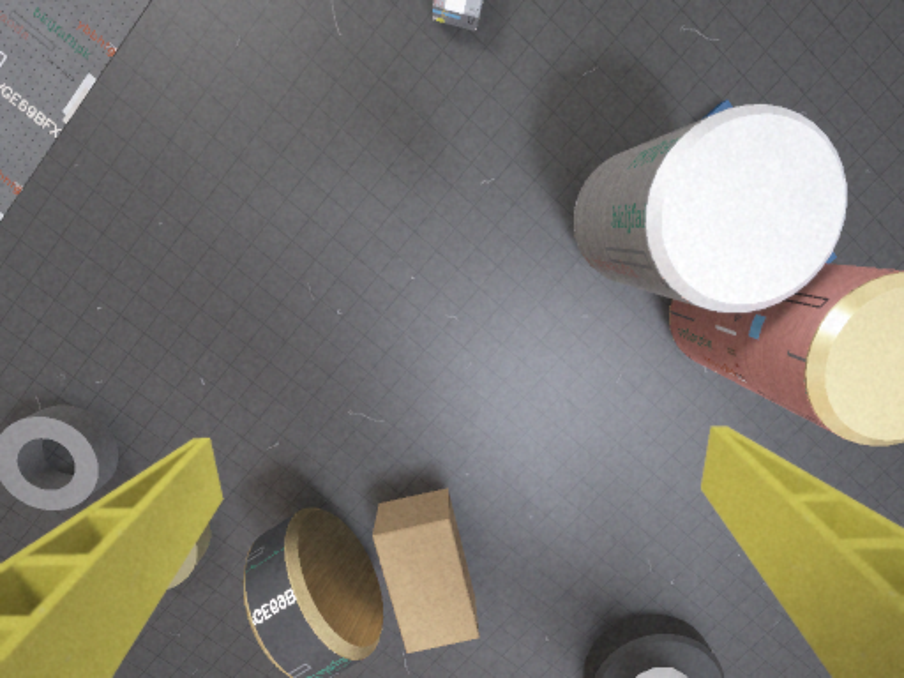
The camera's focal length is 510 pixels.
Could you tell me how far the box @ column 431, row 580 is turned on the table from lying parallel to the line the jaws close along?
79 degrees

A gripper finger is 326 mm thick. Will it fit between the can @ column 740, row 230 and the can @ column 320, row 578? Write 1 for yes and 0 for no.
0

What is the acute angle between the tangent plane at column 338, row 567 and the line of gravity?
0 degrees

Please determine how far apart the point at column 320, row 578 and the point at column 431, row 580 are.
66 mm

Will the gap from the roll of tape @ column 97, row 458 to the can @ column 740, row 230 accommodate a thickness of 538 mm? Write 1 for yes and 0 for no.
0

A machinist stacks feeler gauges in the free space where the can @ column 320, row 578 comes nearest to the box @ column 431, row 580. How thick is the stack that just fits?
6 mm

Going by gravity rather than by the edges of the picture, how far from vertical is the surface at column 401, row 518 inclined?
0 degrees

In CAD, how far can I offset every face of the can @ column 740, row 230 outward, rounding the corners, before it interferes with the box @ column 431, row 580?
160 mm

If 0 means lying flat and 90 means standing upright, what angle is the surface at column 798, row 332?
90 degrees

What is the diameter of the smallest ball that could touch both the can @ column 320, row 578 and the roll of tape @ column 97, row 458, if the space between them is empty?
100 mm

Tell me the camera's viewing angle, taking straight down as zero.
12 degrees

